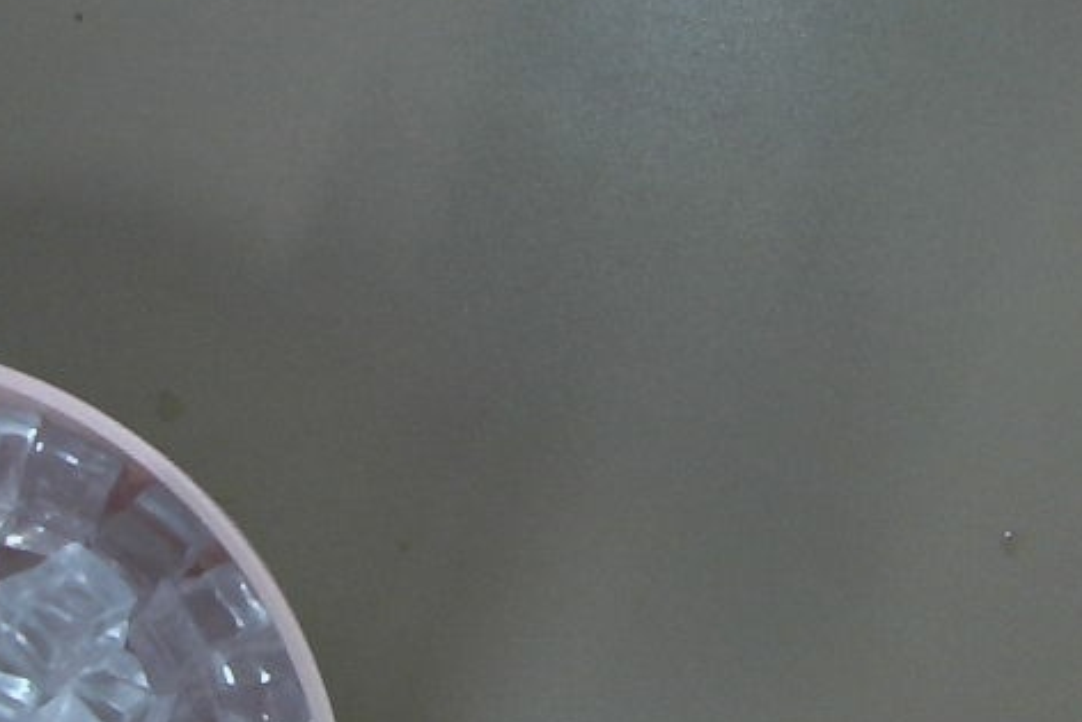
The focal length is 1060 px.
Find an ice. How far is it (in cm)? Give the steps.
Position in the image: (69, 480)
Endpoints: (24, 483), (101, 512)
Span in the image = √((101 − 24)² + (512 − 483)²) = 82 px
Real span ≈ 1.8 cm
Depth = focal length × real span / span in the image = 1060 × 1.8 / 82 = 23.3 cm
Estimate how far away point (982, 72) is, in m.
0.304
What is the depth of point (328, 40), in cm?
30.5
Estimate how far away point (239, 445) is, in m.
0.298
